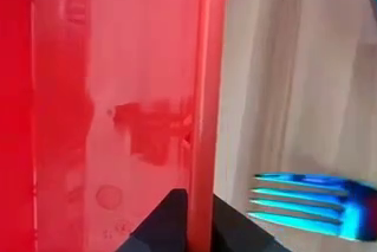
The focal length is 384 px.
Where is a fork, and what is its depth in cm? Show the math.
Location: (311, 206)
Edges: (325, 235), (337, 177)
Apparent size = sqrt((337 - 325)^2 + (235 - 177)^2) = 59 px
Real size: about 2.5 cm
Distance = focal length * real size / apparent size = 384 * 2.5 / 59 = 16.3 cm
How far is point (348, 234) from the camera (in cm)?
15.3
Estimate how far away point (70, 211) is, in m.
0.18
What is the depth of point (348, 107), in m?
0.15
